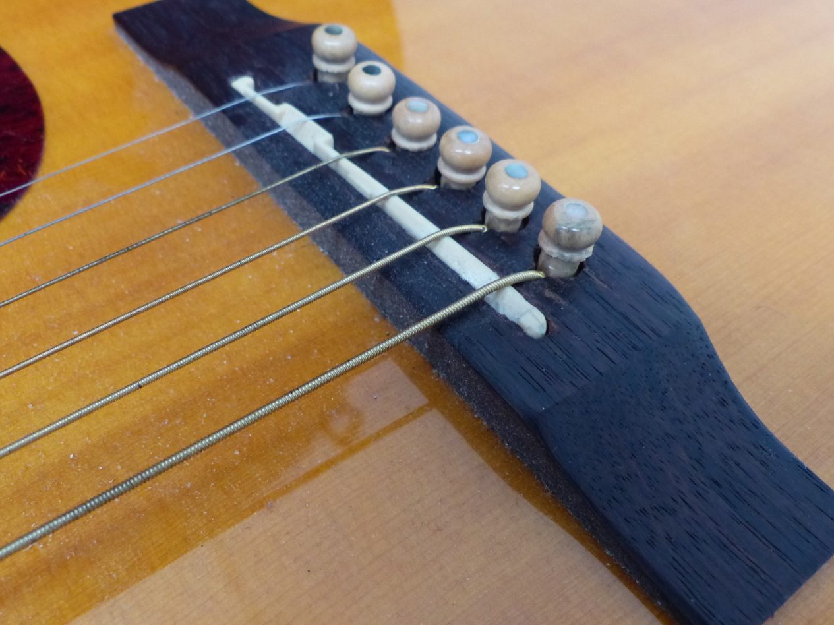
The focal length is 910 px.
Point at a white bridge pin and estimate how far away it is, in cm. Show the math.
Position in the image: (567, 237)
Edge pixels: (552, 277), (581, 201)
Size in the image = sqrt((581 - 552)**2 + (277 - 201)**2) = 81 px
Actual size ~ 1.0 cm
Depth = focal length * actual size / size in the image = 910 * 1.0 / 81 = 11.2 cm
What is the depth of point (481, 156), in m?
0.124
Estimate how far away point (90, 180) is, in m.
0.144
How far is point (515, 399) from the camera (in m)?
0.106
